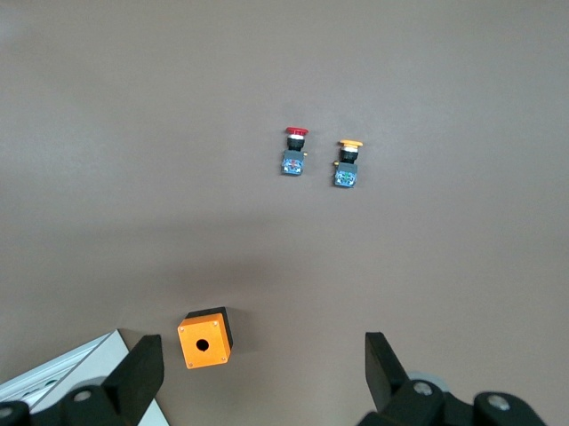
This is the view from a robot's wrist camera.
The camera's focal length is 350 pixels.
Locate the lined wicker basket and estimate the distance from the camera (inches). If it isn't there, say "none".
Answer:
none
Estimate the distance from the fingertips to the red-capped button. Report lengths in inches. Roughly is fine. If it isn't there, say "none".
Answer:
My estimate: 18 inches.
